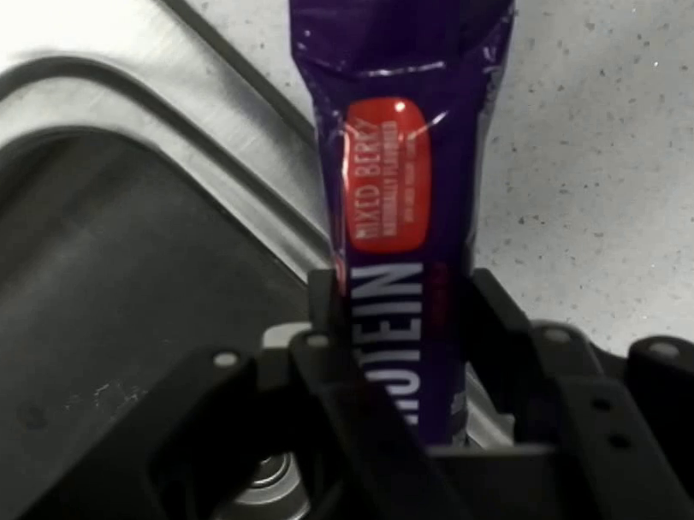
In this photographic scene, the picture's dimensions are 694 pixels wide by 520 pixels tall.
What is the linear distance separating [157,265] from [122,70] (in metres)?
0.186

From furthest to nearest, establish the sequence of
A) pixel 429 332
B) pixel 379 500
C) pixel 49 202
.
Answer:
pixel 49 202, pixel 429 332, pixel 379 500

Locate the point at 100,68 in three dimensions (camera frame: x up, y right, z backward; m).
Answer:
(0.073, -0.093, -0.227)

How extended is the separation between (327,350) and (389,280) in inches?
1.20

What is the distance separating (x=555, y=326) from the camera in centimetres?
13.4

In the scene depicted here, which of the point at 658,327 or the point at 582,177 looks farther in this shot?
the point at 658,327

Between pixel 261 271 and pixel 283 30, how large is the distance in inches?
7.87

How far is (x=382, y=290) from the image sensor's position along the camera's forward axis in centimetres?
14.8

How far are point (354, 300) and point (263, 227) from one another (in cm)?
12.5

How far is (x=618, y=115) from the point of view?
0.273m

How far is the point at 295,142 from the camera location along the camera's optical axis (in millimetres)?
251

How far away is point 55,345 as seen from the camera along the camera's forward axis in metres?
0.404

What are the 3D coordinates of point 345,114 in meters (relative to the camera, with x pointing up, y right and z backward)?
(0.031, -0.001, -0.130)

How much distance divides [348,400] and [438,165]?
0.193ft

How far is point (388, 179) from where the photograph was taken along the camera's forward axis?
13.6cm

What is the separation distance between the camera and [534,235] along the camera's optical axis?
0.288 m

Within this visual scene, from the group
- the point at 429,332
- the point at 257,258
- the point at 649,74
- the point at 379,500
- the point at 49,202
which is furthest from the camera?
the point at 257,258

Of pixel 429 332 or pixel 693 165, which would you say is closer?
pixel 429 332

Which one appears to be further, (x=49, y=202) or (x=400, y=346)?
(x=49, y=202)

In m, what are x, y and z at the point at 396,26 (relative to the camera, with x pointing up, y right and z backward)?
(0.046, 0.010, -0.123)

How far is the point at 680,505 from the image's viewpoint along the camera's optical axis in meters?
0.080

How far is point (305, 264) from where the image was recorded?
0.900 ft
